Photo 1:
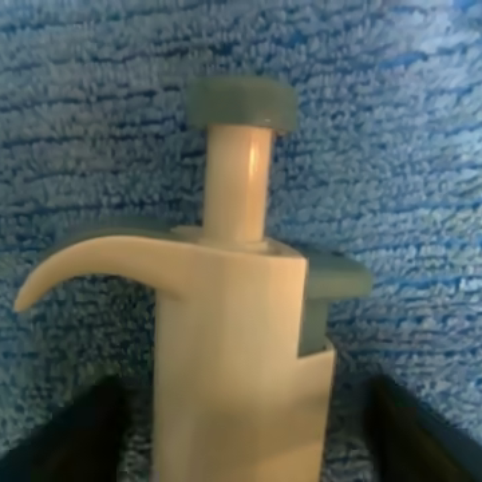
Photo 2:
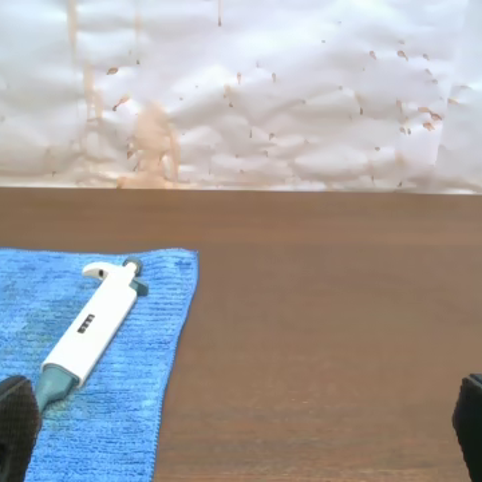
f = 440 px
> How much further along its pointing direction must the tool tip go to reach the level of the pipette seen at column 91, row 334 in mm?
182 millimeters.
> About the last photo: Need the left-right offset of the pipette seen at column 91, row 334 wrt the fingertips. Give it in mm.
120 millimeters to the left.
